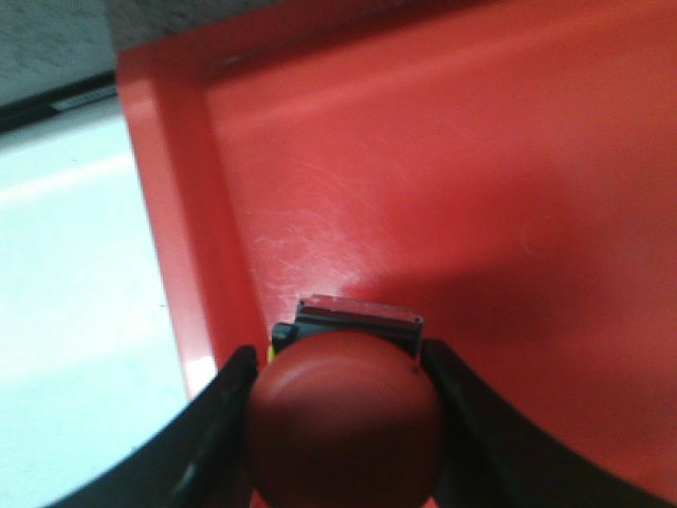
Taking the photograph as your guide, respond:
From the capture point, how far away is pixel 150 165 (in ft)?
0.628

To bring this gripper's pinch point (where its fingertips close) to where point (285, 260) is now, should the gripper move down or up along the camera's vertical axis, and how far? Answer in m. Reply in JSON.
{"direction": "up", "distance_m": 0.024}

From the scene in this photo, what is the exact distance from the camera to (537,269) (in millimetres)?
201

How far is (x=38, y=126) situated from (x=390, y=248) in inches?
6.44

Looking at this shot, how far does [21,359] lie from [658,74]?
0.280 metres

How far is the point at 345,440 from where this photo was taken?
8.3cm

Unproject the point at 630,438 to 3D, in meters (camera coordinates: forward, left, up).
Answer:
(0.189, -0.106, -0.071)

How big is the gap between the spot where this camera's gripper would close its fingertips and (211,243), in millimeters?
99

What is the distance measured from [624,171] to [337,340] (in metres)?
0.161

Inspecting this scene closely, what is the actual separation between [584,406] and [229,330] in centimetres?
13.3

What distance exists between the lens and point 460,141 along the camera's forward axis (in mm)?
212

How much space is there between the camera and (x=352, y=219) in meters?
0.211

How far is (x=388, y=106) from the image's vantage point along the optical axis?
216 millimetres

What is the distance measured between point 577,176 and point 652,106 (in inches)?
1.51

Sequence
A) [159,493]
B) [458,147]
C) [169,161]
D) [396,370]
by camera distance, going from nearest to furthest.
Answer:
[159,493], [396,370], [169,161], [458,147]

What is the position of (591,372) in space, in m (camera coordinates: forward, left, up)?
(0.194, -0.095, -0.048)

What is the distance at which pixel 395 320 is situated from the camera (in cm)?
10.6

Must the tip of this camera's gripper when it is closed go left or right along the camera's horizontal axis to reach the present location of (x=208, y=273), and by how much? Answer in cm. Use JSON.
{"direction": "left", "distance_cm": 4.9}

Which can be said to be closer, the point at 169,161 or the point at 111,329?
the point at 169,161

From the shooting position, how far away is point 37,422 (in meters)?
0.215

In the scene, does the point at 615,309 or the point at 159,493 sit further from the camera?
the point at 615,309

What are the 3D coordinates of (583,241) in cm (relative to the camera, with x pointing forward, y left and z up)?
(20.0, -9.4, 0.0)

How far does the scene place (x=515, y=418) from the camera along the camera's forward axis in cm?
8.1

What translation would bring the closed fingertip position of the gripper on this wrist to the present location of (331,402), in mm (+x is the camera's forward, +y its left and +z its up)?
(-32, 4, 6)

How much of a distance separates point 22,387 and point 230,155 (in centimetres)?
12.9

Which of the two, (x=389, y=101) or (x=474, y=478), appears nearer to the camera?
(x=474, y=478)

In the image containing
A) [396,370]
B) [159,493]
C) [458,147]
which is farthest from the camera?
[458,147]
